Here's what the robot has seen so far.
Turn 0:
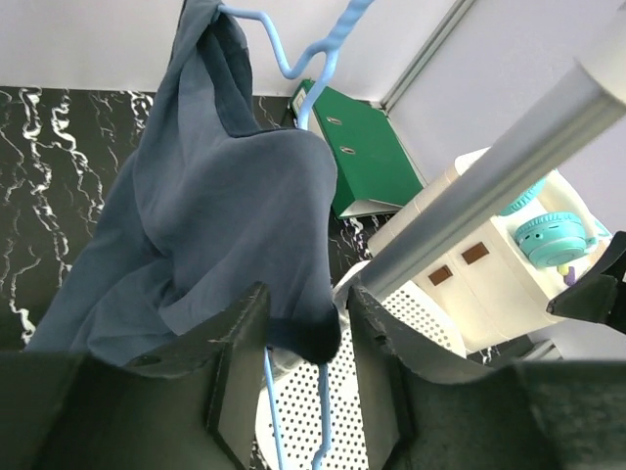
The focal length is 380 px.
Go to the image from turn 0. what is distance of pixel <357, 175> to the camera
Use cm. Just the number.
74.4
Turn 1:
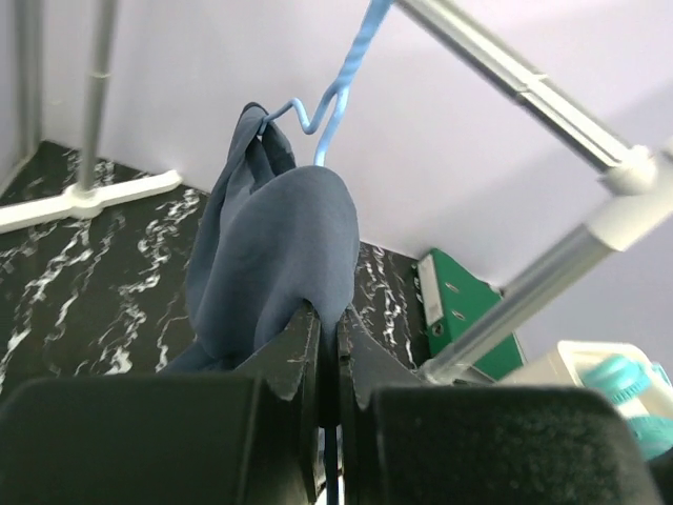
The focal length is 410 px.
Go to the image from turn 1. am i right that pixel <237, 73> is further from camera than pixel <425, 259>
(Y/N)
N
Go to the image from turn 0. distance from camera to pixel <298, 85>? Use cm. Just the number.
87.9
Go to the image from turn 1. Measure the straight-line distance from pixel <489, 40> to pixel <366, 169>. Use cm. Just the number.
62.8
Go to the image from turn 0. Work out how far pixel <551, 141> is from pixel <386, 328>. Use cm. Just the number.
7.6
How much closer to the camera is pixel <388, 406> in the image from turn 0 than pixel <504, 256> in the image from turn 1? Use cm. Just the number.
103.3
